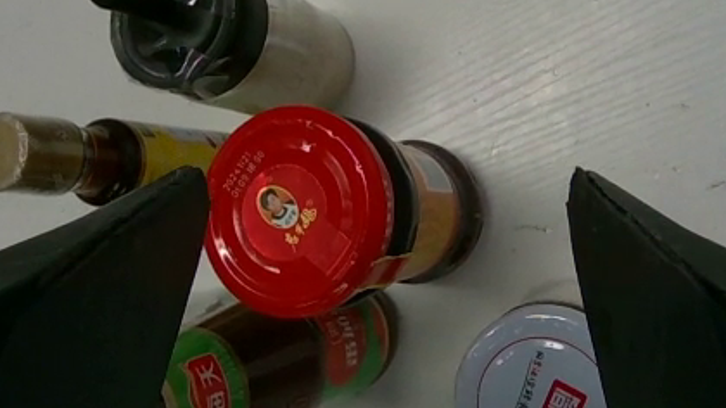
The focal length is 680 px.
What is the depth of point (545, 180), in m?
0.317
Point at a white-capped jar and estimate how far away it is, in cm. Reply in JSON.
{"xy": [545, 403], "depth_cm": 21.3}
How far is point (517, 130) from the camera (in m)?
0.324
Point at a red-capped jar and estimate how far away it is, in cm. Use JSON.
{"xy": [303, 204], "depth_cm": 20.8}
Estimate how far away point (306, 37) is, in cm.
30.9
